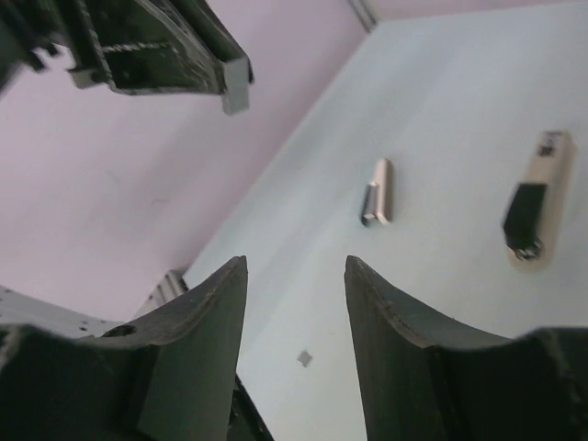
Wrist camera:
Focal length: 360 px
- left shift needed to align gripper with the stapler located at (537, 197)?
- No.
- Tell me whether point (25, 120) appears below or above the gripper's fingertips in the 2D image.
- In the 2D image, point (25, 120) is above the gripper's fingertips.
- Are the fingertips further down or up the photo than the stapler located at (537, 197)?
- The fingertips are further down in the photo.
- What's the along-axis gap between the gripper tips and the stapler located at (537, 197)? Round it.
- 0.14m or so.
